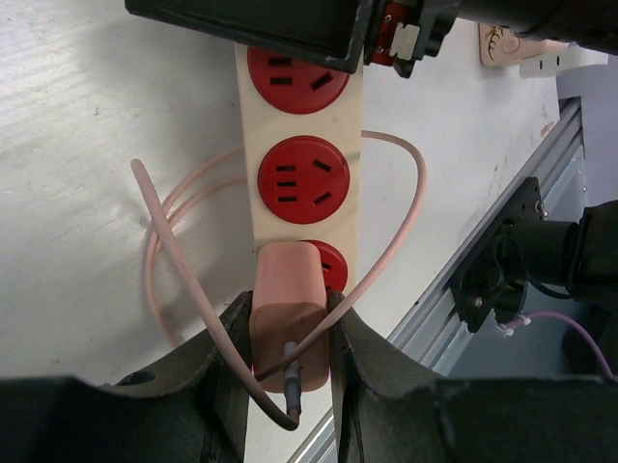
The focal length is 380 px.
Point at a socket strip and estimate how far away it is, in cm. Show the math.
Pixel: (268, 125)
Edge pixels: (246, 167), (358, 169)
Size in the image = √((358 − 246)² + (169 − 167)²) = 112 px
Real size ≈ 4.4 cm
Depth = focal length × real size ÷ size in the image = 380 × 4.4 ÷ 112 = 14.9 cm
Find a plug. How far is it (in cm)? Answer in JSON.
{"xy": [288, 308], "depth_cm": 12.0}
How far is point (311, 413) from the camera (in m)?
0.24
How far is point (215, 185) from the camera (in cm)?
18.5
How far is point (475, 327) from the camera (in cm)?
36.2
